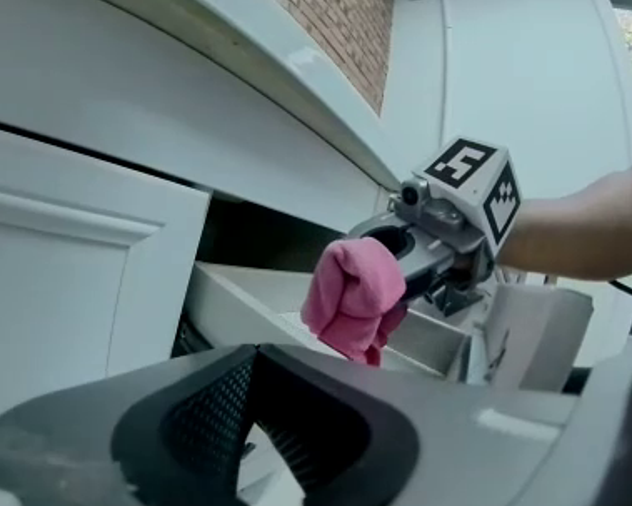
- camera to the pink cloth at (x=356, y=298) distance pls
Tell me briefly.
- 6.8 inches.
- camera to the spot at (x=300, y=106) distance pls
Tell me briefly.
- 7.7 inches.
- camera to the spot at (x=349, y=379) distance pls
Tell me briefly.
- 3.4 inches.
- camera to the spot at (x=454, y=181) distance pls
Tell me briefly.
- 8.3 inches.
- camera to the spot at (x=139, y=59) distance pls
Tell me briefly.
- 3.8 inches.
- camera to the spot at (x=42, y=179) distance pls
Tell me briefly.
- 3.0 inches.
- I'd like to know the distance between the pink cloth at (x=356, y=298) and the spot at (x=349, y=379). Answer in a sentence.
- They're about 3.5 inches apart.
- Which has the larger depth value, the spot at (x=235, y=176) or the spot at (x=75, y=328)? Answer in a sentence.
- It would be the spot at (x=235, y=176).
